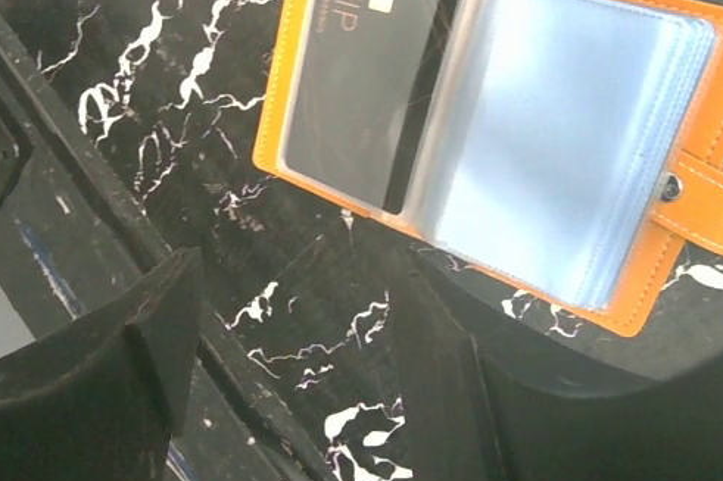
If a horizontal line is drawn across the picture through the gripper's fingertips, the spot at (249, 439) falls below it.
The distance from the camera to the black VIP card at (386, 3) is 22 centimeters.
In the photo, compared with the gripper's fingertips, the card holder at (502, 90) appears higher.
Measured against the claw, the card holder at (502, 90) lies right.
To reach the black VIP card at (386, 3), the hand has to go right.
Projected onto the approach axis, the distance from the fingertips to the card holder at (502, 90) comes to 7 centimeters.
